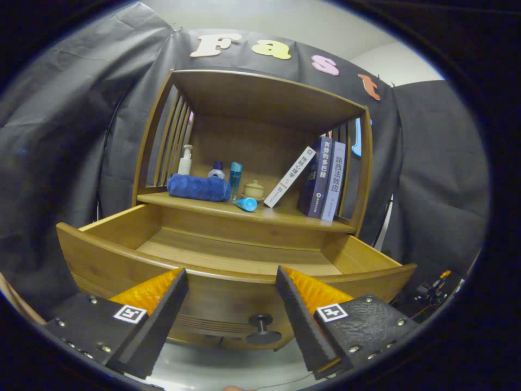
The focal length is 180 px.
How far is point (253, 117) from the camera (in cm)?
60.1
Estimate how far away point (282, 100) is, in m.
0.431
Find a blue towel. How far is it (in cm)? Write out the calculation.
Position in the image: (210, 189)
Edge pixels: (167, 184), (229, 190)
Span in the image = sqrt((229 - 167)^2 + (190 - 184)^2) = 62 px
Actual span ≈ 16.4 cm
Distance = focal length * actual span / span in the image = 180 * 16.4 / 62 = 47.6 cm
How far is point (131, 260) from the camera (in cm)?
14.5
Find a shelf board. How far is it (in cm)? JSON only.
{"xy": [306, 223], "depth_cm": 36.4}
